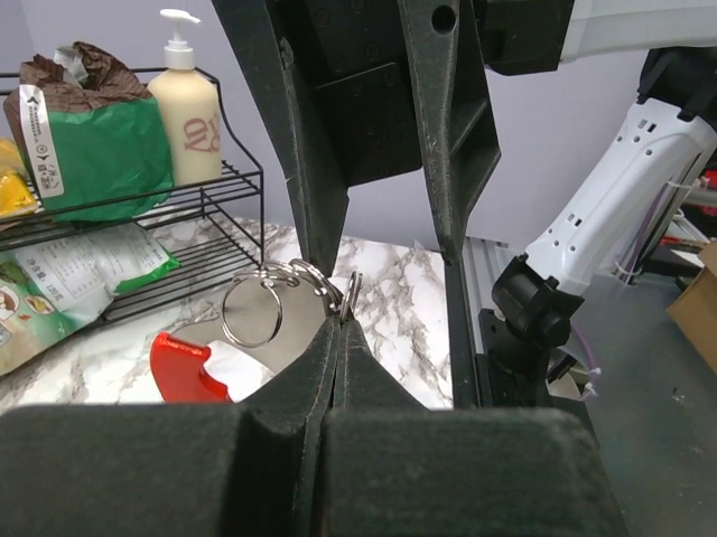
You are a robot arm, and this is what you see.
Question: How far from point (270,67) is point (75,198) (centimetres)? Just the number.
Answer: 36.7

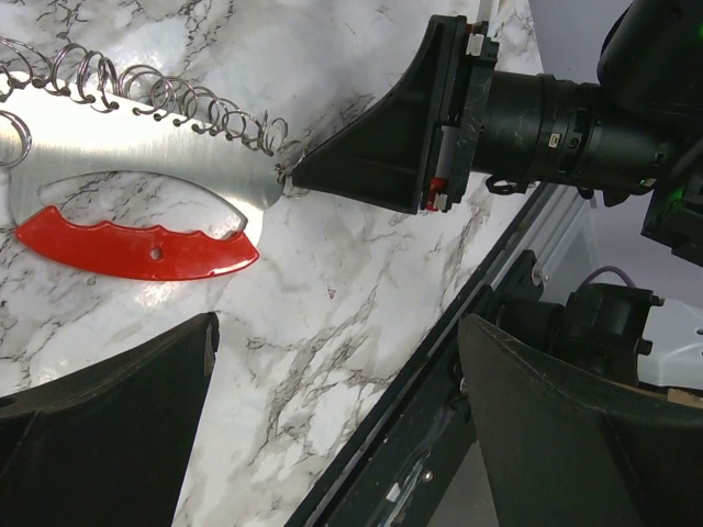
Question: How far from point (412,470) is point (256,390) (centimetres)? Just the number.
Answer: 20.2

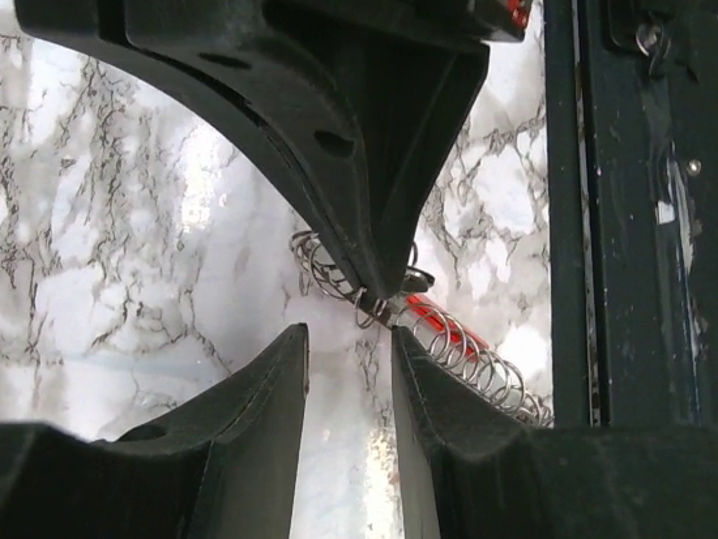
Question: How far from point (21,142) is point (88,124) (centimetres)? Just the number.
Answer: 3.2

